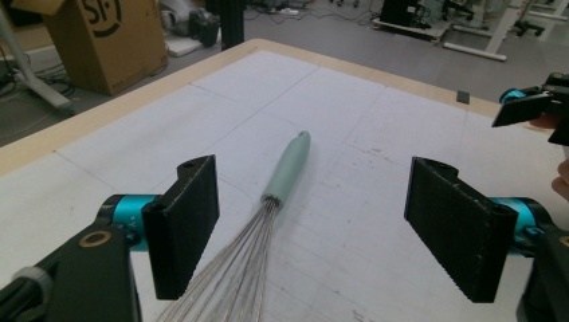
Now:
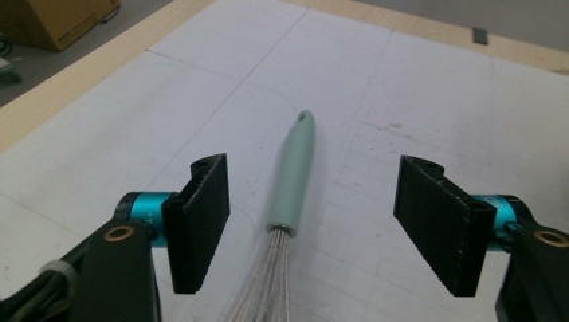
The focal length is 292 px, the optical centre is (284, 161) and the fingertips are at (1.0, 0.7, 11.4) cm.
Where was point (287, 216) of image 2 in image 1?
[278, 191]
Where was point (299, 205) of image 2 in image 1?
[289, 190]
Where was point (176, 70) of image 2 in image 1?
[210, 98]
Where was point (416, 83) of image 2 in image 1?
[399, 123]
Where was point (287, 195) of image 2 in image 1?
[280, 179]
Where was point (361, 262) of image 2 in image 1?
[332, 236]
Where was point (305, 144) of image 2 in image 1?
[300, 151]
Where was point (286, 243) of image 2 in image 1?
[274, 212]
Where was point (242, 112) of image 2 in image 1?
[255, 130]
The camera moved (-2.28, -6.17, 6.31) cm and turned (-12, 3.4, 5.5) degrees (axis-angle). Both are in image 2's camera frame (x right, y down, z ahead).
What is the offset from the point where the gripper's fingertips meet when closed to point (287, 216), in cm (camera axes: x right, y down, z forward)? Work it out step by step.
Same point in image 1: (278, 191)
Lens distortion: small
Without the rotation = (278, 191) rotated by (12, -3.4, -5.5) degrees = (261, 131)
Shift in y = 131 − 216 = -85 px
Pixels from centre = 131 − 161 = -30 px
Depth = (focal length × move down − pixels from centre × move ahead) / shift = (292 × (-6.17) − (-30) × 6.31) / (-85) = (-1801.64 − (-189.3)) / (-85) = -1612.34 / (-85) = 19.0 cm
Right of the camera = (x − centre x) × depth / focal length = (287 − 284) × 19.0 / 292 = 0.2 cm
Down from the camera = (y − centre y) × depth / focal length = (216 − 161) × 19.0 / 292 = 3.6 cm
From the fingertips = (right, down, depth) − fingertips = (0.2, 3.6, 19.0) − (1.0, 0.7, 11.4) = (-0.8, 2.9, 7.6) cm
If I closed now, would that point be between the fingertips? no
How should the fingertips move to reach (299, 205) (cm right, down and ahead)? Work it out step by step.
Same point in image 1: (289, 190)
Lens distortion: small
Without the rotation = (289, 190) rotated by (12, -3.4, -5.5) degrees = (271, 129)
Shift in y = 129 − 205 = -76 px
Pixels from centre = 129 − 161 = -32 px
Depth = (focal length × move down − pixels from centre × move ahead) / shift = (292 × (-6.17) − (-32) × 6.31) / (-76) = (-1801.64 − (-201.92)) / (-76) = -1599.72 / (-76) = 21.0 cm
Right of the camera = (x − centre x) × depth / focal length = (299 − 284) × 21.0 / 292 = 1.1 cm
Down from the camera = (y − centre y) × depth / focal length = (205 − 161) × 21.0 / 292 = 3.2 cm
From the fingertips = (right, down, depth) − fingertips = (1.1, 3.2, 21.0) − (1.0, 0.7, 11.4) = (0.1, 2.5, 9.6) cm
If I closed now, would that point be between the fingertips? no
